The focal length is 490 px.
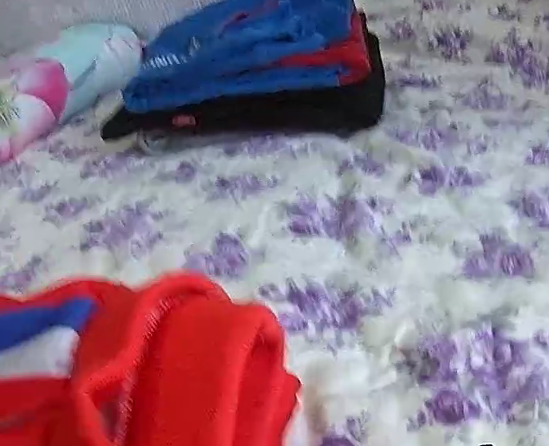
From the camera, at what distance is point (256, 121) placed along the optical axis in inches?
18.35

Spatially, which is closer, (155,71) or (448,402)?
(448,402)

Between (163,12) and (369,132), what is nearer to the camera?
(369,132)

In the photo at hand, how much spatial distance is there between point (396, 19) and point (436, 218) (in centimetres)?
44.9

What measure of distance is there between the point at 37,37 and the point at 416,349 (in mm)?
980

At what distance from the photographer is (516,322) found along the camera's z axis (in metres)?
0.204

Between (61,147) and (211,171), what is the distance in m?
0.289

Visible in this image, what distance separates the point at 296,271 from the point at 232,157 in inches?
7.74

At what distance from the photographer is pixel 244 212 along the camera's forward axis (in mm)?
335

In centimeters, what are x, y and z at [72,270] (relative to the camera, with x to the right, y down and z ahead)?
(-13.6, 2.9, 31.3)

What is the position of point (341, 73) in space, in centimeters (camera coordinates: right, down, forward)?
(6.0, -13.9, 43.9)

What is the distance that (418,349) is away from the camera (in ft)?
0.661

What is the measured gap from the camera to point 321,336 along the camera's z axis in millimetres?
218

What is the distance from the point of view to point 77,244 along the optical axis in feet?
1.146

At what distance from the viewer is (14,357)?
0.513 feet

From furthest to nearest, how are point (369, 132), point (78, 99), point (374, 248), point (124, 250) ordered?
point (78, 99)
point (369, 132)
point (124, 250)
point (374, 248)

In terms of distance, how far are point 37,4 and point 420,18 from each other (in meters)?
0.719

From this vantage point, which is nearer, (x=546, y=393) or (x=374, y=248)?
(x=546, y=393)

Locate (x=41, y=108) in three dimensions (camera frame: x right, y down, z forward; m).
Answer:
(-0.316, -0.170, 0.617)

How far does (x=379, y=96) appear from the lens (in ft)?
1.534

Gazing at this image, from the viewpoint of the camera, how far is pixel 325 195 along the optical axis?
345 millimetres

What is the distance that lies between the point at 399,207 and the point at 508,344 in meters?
0.142

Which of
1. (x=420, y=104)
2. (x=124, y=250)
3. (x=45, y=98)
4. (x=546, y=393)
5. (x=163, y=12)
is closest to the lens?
(x=546, y=393)
